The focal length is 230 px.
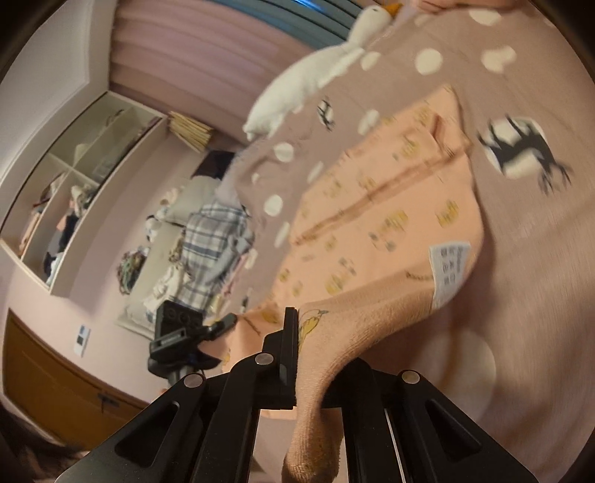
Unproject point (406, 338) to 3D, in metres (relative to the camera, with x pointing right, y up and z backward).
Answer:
(0.081, -0.061, -0.148)

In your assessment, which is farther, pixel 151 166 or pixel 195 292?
pixel 151 166

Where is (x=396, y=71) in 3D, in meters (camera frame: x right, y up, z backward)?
(0.206, 0.380, -0.327)

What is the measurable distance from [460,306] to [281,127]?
734mm

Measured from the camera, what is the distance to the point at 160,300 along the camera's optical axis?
37.78 inches

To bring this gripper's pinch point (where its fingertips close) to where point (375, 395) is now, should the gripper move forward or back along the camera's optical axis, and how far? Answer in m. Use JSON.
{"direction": "back", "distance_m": 0.070}

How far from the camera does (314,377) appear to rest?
0.227 ft

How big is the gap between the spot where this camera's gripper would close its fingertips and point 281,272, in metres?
0.308

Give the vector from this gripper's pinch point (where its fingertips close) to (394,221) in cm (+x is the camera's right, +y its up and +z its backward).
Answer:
(10.2, 7.3, -9.9)

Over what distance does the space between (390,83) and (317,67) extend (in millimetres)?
383

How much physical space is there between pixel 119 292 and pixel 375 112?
1688 millimetres

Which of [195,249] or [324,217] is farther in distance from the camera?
[195,249]

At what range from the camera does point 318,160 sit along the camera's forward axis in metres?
0.579

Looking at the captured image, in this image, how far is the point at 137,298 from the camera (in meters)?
1.078

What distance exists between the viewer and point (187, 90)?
123.6 cm

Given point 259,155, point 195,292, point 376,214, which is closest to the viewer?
point 376,214

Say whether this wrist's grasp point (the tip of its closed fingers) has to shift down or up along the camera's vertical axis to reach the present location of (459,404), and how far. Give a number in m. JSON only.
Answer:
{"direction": "down", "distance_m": 0.054}

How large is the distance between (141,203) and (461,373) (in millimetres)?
1883

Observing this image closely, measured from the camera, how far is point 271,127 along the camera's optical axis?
0.751 m

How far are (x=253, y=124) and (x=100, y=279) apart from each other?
4.677 ft

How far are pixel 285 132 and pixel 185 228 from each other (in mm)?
806

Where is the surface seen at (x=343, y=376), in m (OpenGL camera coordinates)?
(0.016, -0.043, -0.072)

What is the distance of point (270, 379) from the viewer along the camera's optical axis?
0.248 ft

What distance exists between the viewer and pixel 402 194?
9.17 inches

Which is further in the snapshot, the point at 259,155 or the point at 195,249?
the point at 195,249

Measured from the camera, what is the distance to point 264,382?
0.241 feet

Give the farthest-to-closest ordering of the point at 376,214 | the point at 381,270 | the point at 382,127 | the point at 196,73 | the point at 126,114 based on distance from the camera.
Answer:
the point at 126,114 → the point at 196,73 → the point at 382,127 → the point at 376,214 → the point at 381,270
